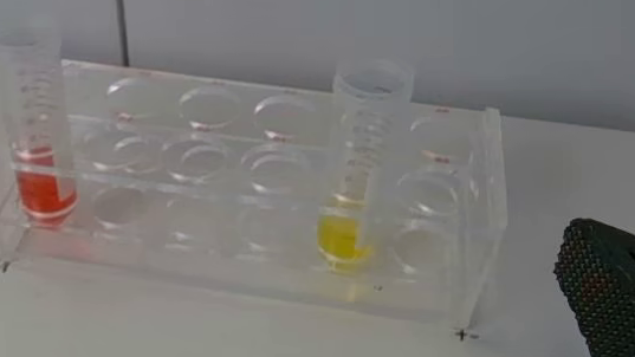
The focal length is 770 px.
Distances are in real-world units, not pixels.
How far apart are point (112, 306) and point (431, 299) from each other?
0.155m

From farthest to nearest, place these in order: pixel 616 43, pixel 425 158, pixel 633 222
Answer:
pixel 616 43, pixel 633 222, pixel 425 158

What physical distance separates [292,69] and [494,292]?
20.3 cm

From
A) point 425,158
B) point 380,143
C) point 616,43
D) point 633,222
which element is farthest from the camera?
point 616,43

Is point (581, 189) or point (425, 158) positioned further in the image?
point (581, 189)

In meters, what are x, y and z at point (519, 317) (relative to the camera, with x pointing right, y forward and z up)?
(0.097, 0.386, -0.069)

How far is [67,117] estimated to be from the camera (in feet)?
1.121

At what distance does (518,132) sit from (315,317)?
195 mm

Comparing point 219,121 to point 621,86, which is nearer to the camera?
point 219,121

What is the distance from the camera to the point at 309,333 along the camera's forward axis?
36.3 cm

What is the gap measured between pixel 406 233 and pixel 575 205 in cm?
11.7

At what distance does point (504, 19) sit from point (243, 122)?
19.6cm

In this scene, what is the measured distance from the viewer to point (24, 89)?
32.2cm

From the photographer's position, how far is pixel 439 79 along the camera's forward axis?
0.514 m

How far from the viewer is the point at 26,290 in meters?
0.364

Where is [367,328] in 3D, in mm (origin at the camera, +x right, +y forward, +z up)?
(23, 370, -72)

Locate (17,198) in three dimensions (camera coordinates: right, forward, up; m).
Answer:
(-0.148, 0.365, -0.009)

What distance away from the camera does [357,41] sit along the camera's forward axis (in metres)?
0.499

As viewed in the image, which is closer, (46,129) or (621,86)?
(46,129)

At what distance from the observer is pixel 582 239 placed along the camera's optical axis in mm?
122

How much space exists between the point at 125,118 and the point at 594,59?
0.290 m

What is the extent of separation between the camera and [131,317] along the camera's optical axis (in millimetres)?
359

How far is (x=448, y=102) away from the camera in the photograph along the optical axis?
524 millimetres
